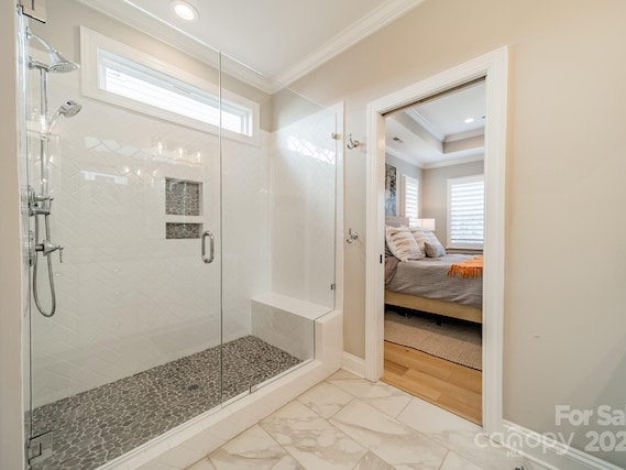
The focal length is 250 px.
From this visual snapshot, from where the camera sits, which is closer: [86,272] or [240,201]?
[86,272]

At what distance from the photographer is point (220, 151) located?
2324 mm

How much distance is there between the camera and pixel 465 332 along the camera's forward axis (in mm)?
2712

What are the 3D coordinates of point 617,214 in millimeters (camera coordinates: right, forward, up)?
(1285, 1039, 88)

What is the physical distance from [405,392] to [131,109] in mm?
2839

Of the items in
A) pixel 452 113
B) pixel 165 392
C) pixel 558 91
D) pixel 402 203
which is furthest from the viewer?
pixel 402 203

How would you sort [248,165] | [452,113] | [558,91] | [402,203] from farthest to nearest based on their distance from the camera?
[402,203]
[452,113]
[248,165]
[558,91]

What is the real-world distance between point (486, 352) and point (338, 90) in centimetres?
212

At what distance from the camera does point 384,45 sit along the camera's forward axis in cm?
179

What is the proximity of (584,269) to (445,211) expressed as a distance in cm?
433

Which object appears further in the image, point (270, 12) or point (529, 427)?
point (270, 12)

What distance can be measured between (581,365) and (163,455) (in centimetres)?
194

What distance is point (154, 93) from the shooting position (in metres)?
2.03

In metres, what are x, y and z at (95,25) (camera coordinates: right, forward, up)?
(-1.47, 1.71, 1.41)

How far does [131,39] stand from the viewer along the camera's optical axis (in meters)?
1.86

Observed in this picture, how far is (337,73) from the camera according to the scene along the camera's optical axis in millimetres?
2095

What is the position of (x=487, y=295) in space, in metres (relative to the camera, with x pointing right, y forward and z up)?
(0.95, 1.34, -0.33)

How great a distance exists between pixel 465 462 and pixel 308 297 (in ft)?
4.97

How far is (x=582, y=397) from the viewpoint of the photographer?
112 centimetres

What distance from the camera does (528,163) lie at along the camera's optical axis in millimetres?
1240

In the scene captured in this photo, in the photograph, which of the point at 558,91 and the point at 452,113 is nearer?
the point at 558,91

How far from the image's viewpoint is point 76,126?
5.44 feet

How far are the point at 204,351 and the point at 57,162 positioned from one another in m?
1.73
